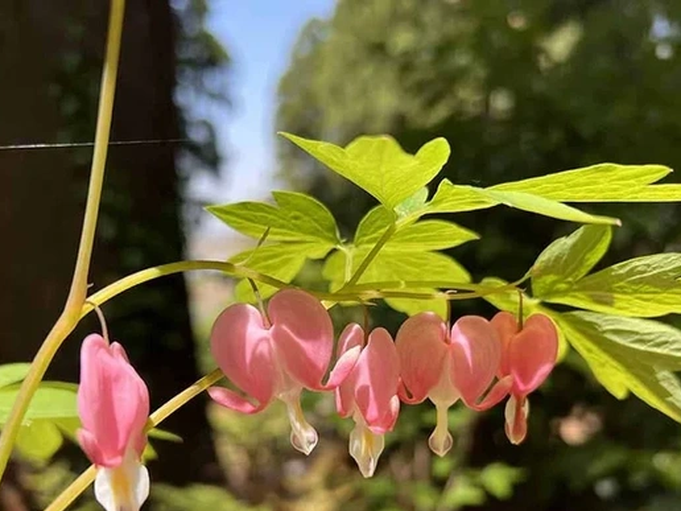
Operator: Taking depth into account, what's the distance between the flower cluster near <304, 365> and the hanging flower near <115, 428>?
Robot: ~43 millimetres
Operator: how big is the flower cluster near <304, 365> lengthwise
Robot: I'd guess 100 millimetres.
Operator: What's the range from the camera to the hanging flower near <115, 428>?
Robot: The hanging flower near <115, 428> sits about 232 millimetres away.
